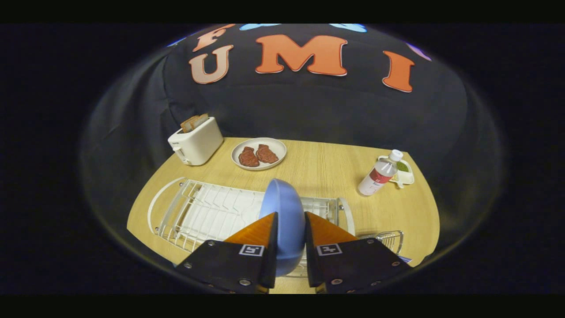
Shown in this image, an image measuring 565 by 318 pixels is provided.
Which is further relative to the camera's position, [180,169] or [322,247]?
[180,169]

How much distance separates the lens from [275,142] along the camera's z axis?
53.2cm

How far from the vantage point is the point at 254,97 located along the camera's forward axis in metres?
0.485

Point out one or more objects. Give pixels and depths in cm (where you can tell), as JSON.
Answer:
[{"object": "boxy white toaster", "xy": [196, 141], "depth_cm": 40.1}, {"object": "smooth blue plate", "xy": [283, 211]}, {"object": "pale wood-grain table", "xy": [326, 168], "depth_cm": 46.1}, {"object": "wire-mesh basket", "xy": [390, 240]}, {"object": "clear bottle", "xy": [379, 173]}, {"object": "small white dish", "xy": [404, 176], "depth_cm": 40.6}]

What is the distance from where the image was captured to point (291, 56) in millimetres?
337

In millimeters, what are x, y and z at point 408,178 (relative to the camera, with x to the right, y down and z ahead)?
(458, 58, 400)

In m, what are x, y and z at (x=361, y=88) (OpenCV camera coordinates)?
(0.255, -0.302, 0.382)

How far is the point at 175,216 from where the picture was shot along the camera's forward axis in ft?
0.994

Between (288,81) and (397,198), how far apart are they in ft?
1.896

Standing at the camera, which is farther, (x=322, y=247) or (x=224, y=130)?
(x=224, y=130)

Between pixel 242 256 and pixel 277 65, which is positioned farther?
pixel 277 65

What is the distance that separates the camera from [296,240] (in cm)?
10.2

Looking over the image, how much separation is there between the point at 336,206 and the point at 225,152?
1.465 ft

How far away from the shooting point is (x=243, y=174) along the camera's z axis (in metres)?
0.441

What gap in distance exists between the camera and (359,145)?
0.570m

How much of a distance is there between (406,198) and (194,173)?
2.437 ft

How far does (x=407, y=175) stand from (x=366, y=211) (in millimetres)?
265

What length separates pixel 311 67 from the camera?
1.175 feet
